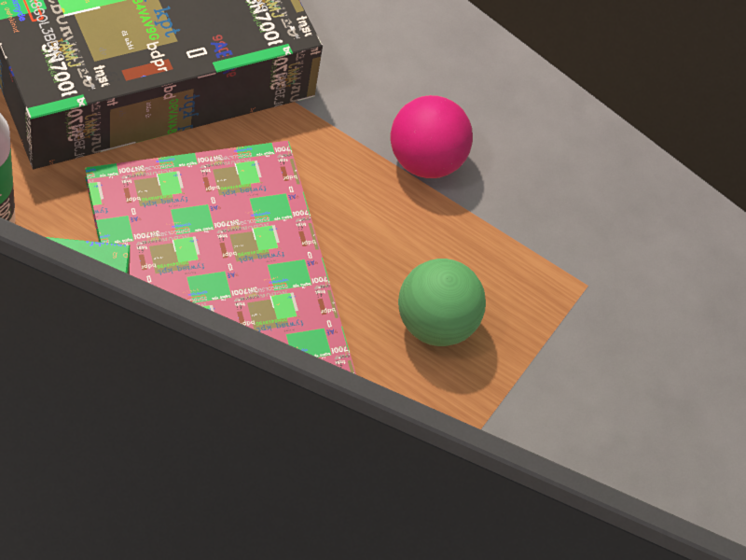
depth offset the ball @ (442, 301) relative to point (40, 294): 0.519 m
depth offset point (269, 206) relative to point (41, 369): 0.546 m
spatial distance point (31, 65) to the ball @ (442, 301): 0.315 m
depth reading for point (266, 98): 1.256 m
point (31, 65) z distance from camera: 1.190 m
